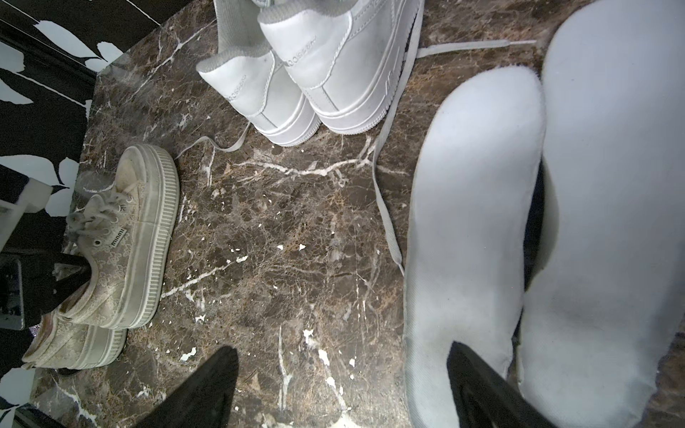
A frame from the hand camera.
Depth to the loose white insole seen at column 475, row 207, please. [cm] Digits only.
17.5
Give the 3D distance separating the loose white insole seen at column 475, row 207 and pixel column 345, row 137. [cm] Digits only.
14.0
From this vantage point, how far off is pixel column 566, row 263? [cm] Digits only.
14.1
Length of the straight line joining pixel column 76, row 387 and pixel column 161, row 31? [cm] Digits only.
63.2
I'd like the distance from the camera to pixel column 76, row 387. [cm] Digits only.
39.9
